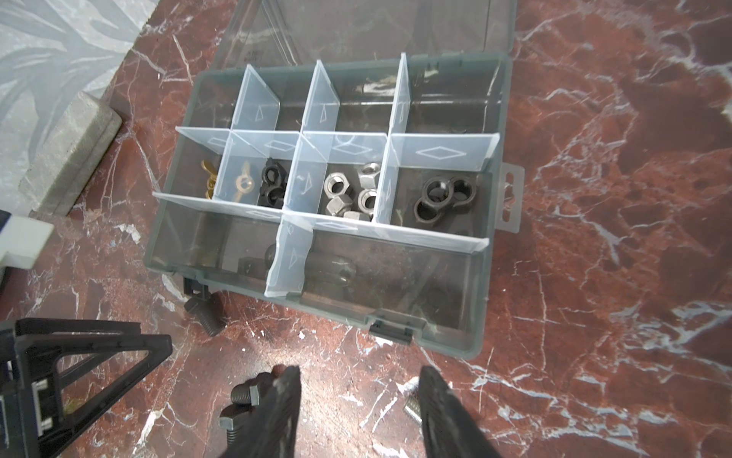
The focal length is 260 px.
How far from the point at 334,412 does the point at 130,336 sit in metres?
0.164

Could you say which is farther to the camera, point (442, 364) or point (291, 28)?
point (291, 28)

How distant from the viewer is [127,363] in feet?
0.962

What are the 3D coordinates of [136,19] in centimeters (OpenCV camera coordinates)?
(-38.9, -35.1, 45.6)

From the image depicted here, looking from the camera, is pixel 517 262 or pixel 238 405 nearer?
pixel 517 262

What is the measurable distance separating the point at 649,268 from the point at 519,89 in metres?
0.158

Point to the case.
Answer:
[448,336]

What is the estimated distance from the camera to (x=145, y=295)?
30.4cm

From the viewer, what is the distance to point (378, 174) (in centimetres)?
22.1

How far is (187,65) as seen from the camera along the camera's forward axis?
0.358 m

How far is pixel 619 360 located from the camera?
0.173 meters

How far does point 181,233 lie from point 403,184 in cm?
23.8

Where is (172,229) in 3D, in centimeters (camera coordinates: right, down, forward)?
(-19.0, -0.1, 26.6)

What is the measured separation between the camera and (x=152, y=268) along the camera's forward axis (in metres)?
0.243

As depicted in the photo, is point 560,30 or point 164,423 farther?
point 164,423

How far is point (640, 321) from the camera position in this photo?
0.567 feet

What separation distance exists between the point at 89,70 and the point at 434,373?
0.672 meters

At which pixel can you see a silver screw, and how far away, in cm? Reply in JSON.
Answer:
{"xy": [411, 408], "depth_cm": 20.3}

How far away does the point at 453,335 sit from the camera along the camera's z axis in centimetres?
19.6
